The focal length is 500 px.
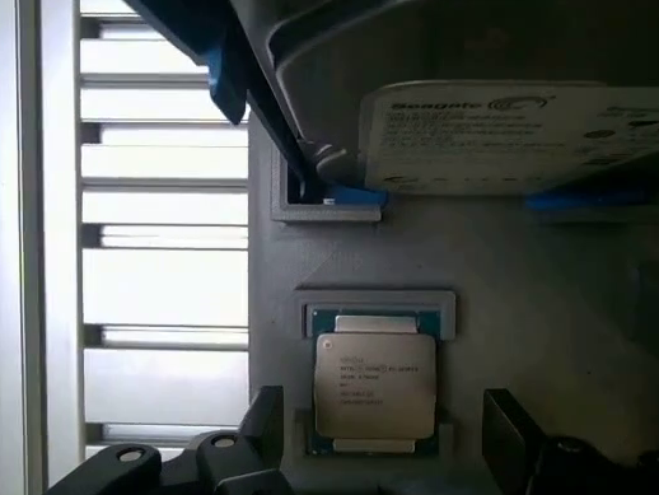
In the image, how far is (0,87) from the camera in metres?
0.20

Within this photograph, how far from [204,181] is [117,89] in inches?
1.94

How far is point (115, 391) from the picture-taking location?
0.654ft

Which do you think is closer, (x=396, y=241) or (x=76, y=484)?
(x=76, y=484)

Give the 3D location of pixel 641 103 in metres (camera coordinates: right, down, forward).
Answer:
(0.045, -0.021, 0.071)

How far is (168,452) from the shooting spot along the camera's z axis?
198 millimetres

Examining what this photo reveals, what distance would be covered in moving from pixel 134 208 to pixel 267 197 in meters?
0.06

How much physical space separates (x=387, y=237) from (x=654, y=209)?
86 mm

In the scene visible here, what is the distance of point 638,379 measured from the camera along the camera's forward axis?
0.593 feet

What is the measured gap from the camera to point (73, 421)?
200 mm

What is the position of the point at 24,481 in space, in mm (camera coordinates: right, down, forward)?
(-122, 94, 200)

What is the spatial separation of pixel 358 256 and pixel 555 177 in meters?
0.07

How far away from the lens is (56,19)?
7.74 inches

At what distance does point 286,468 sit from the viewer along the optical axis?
0.612 feet

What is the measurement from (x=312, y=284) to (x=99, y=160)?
9.7 cm

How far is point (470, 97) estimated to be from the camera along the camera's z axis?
6.9cm

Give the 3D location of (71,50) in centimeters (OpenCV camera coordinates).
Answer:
(-10.0, -7.6, 19.6)

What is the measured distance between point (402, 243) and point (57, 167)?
138 mm

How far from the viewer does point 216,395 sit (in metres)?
0.20

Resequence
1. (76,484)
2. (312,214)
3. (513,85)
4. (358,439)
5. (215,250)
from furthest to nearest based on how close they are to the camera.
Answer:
(215,250)
(358,439)
(312,214)
(76,484)
(513,85)

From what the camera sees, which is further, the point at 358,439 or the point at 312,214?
the point at 358,439

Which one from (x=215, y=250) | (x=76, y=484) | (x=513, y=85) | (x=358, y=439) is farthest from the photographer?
(x=215, y=250)

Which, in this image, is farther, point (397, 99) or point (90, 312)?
point (90, 312)
